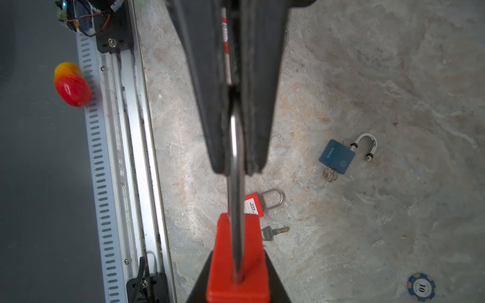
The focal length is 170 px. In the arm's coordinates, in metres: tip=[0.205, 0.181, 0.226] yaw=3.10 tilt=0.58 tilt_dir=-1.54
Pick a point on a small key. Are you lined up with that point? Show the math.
Small key: pixel (268, 232)
Going straight down, the gripper lands at: (237, 207)
Gap right in the image ≈ 0.055 m
Gap up in the image ≈ -0.042 m
Image right, in the arm's axes = (cos(yaw), sin(yaw)) = (cos(3.10), sin(3.10)) = (-0.999, 0.042)
Image up, in the arm's axes = (-sin(yaw), cos(yaw)) = (-0.042, -0.999)
Move = gap right * image right + gap up * image up = 0.055 * (-0.999, 0.042) + (-0.042) * (-0.042, -0.999) = (-0.053, 0.044) m
New position = tip + move = (0.205, 0.181) + (-0.053, 0.044) = (0.152, 0.225) m
Distance to move = sqrt((-0.053)^2 + 0.044^2) = 0.069 m
Lined up (within 0.02 m)? 0.069 >= 0.02, so no
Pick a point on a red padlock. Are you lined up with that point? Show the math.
Red padlock: pixel (253, 207)
Going straight down, the gripper lands at: (237, 207)
Gap right in the image ≈ 0.027 m
Gap up in the image ≈ 0.002 m
Image right, in the arm's axes = (cos(yaw), sin(yaw)) = (cos(3.10), sin(3.10)) = (-0.999, 0.042)
Image up, in the arm's axes = (-sin(yaw), cos(yaw)) = (-0.042, -0.999)
Move = gap right * image right + gap up * image up = 0.027 * (-0.999, 0.042) + 0.002 * (-0.042, -0.999) = (-0.027, -0.001) m
New position = tip + move = (0.205, 0.181) + (-0.027, -0.001) = (0.178, 0.180) m
Distance to move = sqrt((-0.027)^2 + (-0.001)^2) = 0.027 m
Lined up (within 0.02 m)? 0.027 >= 0.02, so no
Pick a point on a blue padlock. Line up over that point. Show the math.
Blue padlock: pixel (337, 155)
Going straight down, the gripper lands at: (237, 207)
Gap right in the image ≈ 0.168 m
Gap up in the image ≈ 0.084 m
Image right, in the arm's axes = (cos(yaw), sin(yaw)) = (cos(3.10), sin(3.10)) = (-0.999, 0.042)
Image up, in the arm's axes = (-sin(yaw), cos(yaw)) = (-0.042, -0.999)
Move = gap right * image right + gap up * image up = 0.168 * (-0.999, 0.042) + 0.084 * (-0.042, -0.999) = (-0.171, -0.077) m
New position = tip + move = (0.205, 0.181) + (-0.171, -0.077) = (0.034, 0.104) m
Distance to move = sqrt((-0.171)^2 + (-0.077)^2) = 0.188 m
Lined up before moving (within 0.02 m)? 0.188 >= 0.02, so no
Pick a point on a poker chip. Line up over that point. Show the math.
Poker chip: pixel (421, 287)
Going straight down, the gripper lands at: (237, 207)
Gap right in the image ≈ 0.300 m
Gap up in the image ≈ -0.116 m
Image right, in the arm's axes = (cos(yaw), sin(yaw)) = (cos(3.10), sin(3.10)) = (-0.999, 0.042)
Image up, in the arm's axes = (-sin(yaw), cos(yaw)) = (-0.042, -0.999)
Move = gap right * image right + gap up * image up = 0.300 * (-0.999, 0.042) + (-0.116) * (-0.042, -0.999) = (-0.295, 0.128) m
New position = tip + move = (0.205, 0.181) + (-0.295, 0.128) = (-0.090, 0.309) m
Distance to move = sqrt((-0.295)^2 + 0.128^2) = 0.322 m
Lined up before moving (within 0.02 m)? 0.322 >= 0.02, so no
